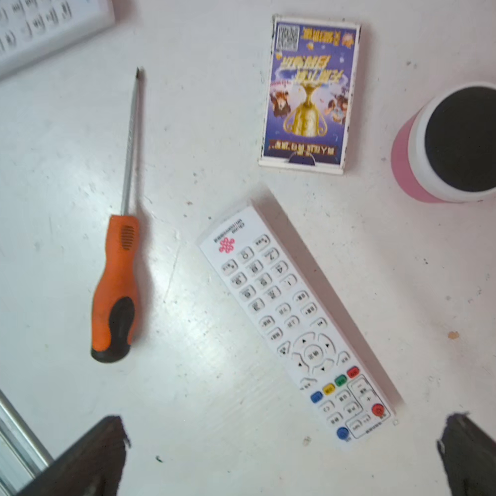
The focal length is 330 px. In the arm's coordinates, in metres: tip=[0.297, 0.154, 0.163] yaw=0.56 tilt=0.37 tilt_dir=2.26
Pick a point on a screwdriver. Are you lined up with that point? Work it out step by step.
Screwdriver: at (115, 308)
Spot straight below the gripper: (289, 299)
Error right in the image ≈ -0.123 m
Error up in the image ≈ -0.006 m
Image right, in the arm's axes = (cos(yaw), sin(yaw)) = (cos(0.56), sin(0.56)) = (0.847, 0.531)
Image up, in the arm's axes = (-sin(yaw), cos(yaw)) = (-0.531, 0.847)
Move = error right × image right + error up × image up = -0.123 × (0.847, 0.531) + (-0.006) × (-0.531, 0.847) = (-0.101, -0.070) m
Target = tip + move = (0.297, 0.154) + (-0.101, -0.070) = (0.196, 0.084) m
Distance to move = √((-0.101)² + (-0.070)²) = 0.123 m
Lined up (within 0.02 m)? 0.123 ≥ 0.02, so no
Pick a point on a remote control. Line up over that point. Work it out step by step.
Remote control: at (16, 19)
Spot straight below the gripper: (289, 299)
Error right in the image ≈ -0.186 m
Error up in the image ≈ 0.180 m
Image right, in the arm's axes = (cos(yaw), sin(yaw)) = (cos(0.56), sin(0.56)) = (0.847, 0.531)
Image up, in the arm's axes = (-sin(yaw), cos(yaw)) = (-0.531, 0.847)
Move = error right × image right + error up × image up = -0.186 × (0.847, 0.531) + 0.180 × (-0.531, 0.847) = (-0.253, 0.054) m
Target = tip + move = (0.297, 0.154) + (-0.253, 0.054) = (0.044, 0.208) m
Distance to move = √((-0.253)² + 0.054²) = 0.259 m
Lined up to begin with (within 0.02 m)? 0.259 ≥ 0.02, so no
